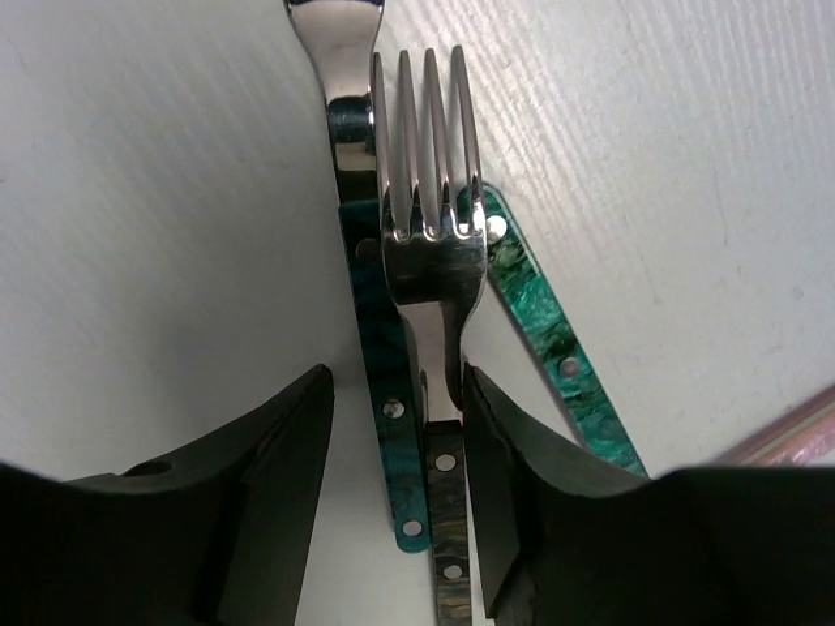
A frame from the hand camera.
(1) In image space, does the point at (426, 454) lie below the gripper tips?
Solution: yes
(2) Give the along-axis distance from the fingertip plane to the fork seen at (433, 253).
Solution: 0.7 centimeters
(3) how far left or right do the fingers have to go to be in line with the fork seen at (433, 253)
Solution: 1.0 centimeters to the right
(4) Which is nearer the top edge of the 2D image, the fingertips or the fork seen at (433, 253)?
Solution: the fork seen at (433, 253)
